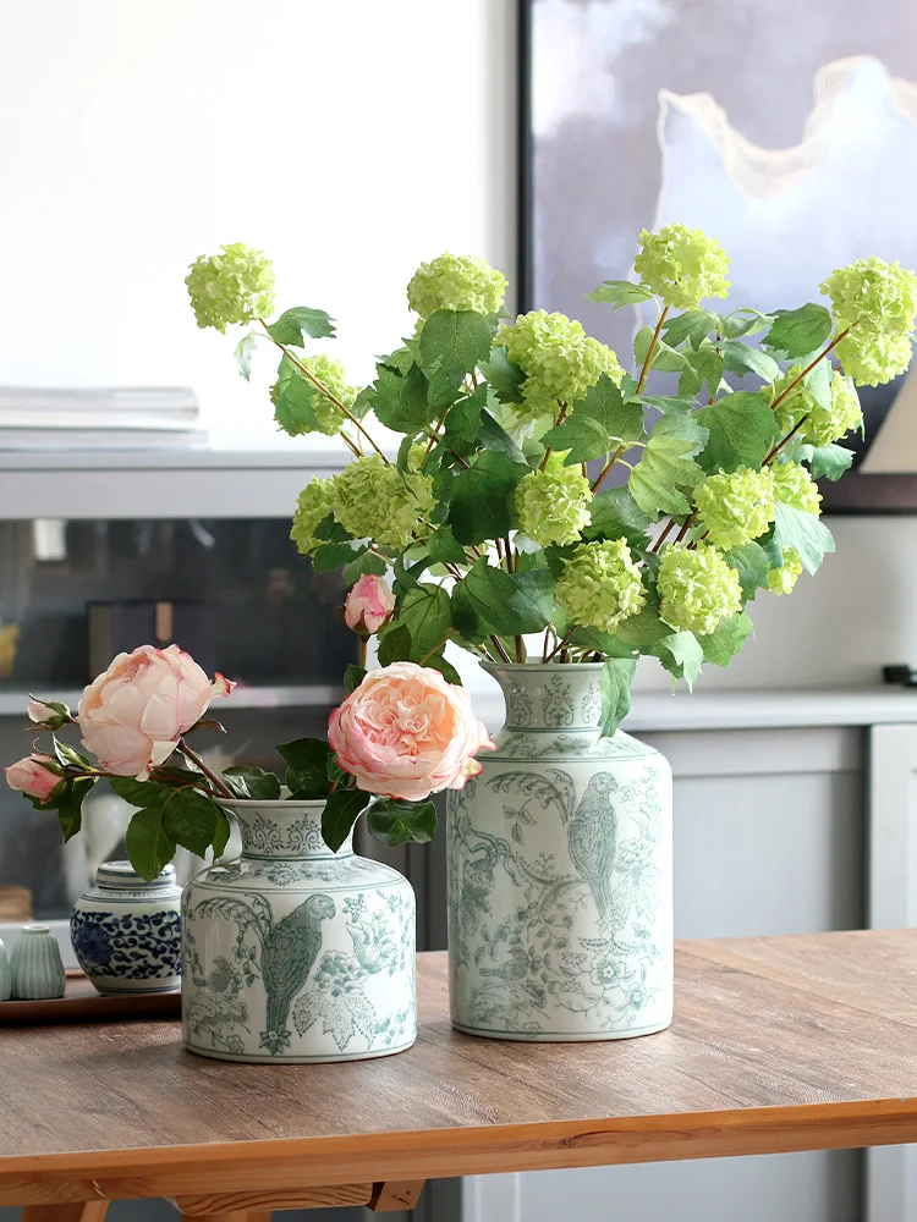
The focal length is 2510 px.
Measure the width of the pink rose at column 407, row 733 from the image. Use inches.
4.3 inches
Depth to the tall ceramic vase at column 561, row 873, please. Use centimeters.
179.3 centimeters
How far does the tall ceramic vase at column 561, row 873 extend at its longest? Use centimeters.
26.7 centimeters
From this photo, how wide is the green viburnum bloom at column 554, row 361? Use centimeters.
9.2 centimeters
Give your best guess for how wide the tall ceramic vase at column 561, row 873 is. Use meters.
0.156 meters
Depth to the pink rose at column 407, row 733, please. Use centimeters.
165.3 centimeters
